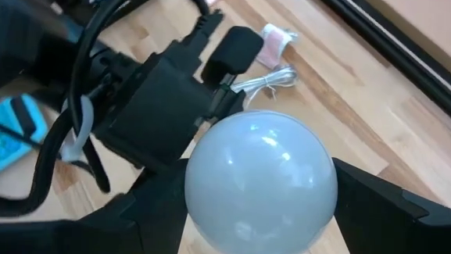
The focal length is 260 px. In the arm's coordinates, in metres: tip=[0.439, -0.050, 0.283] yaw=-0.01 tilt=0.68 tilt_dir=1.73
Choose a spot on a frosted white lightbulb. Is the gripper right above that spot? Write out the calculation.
Frosted white lightbulb: at (259, 184)
Going straight down, the gripper lands at: (266, 171)
Error right in the image ≈ -0.001 m
Error up in the image ≈ -0.008 m
Image right, in the arm's axes = (cos(yaw), sin(yaw)) = (cos(-0.01), sin(-0.01)) = (1.000, -0.010)
Image up, in the arm's axes = (-sin(yaw), cos(yaw)) = (0.010, 1.000)
Move = error right × image right + error up × image up = -0.001 × (1.000, -0.010) + (-0.008) × (0.010, 1.000) = (-0.001, -0.008) m
Goal = tip + move = (0.439, -0.050) + (-0.001, -0.008) = (0.438, -0.058) m
Distance to move = √((-0.001)² + (-0.008)²) = 0.008 m
Lined up (within 0.02 m)? 0.008 < 0.02, so yes
